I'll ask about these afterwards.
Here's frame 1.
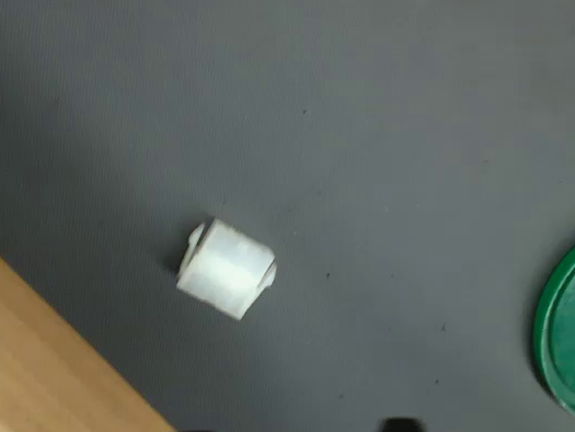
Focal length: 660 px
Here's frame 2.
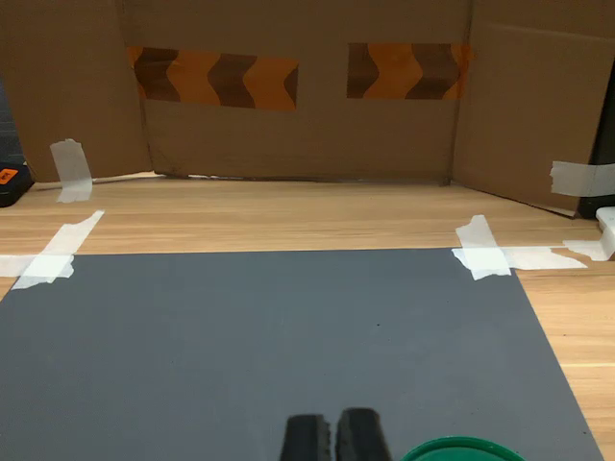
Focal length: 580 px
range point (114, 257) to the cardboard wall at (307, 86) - 240mm
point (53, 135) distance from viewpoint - 601mm
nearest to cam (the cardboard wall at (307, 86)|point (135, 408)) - Point (135, 408)
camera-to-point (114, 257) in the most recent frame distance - 505mm
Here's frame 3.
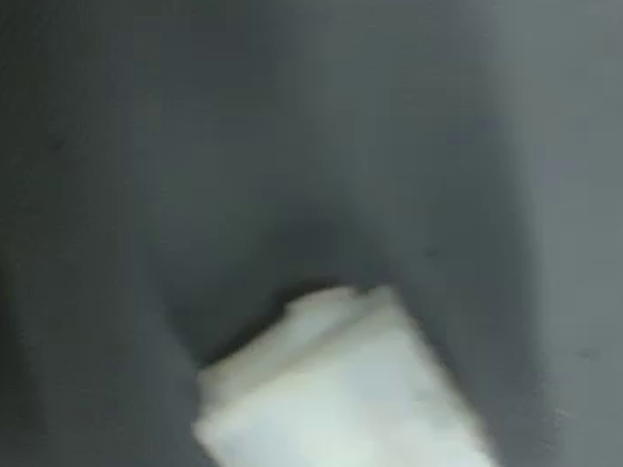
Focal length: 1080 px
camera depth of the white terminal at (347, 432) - 119mm
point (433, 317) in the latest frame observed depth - 126mm
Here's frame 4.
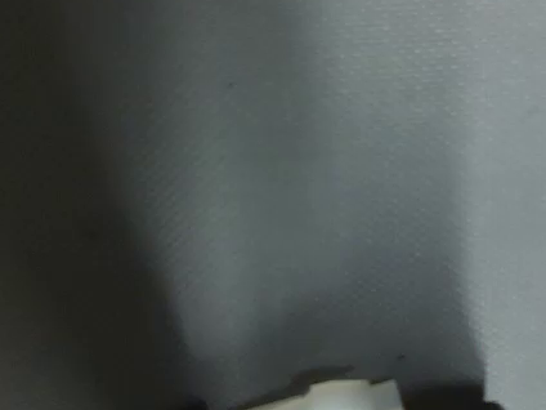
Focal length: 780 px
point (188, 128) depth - 91mm
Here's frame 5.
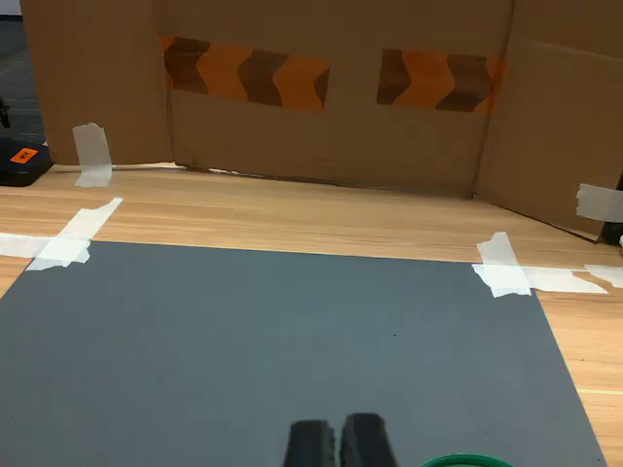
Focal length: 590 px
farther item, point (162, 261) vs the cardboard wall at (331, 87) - The cardboard wall at (331, 87)
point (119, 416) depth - 353mm
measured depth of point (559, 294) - 469mm
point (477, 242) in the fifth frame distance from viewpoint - 530mm
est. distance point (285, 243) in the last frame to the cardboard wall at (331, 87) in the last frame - 161mm
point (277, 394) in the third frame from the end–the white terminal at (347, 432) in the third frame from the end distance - 9mm
